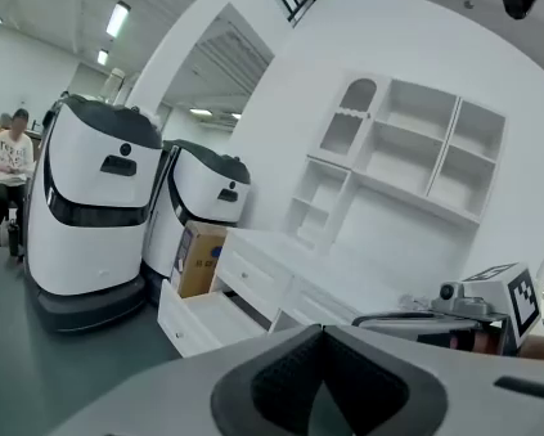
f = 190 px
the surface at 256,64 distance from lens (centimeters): 254
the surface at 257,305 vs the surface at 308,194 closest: surface at 257,305
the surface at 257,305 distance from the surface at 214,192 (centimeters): 74
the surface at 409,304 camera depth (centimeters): 61
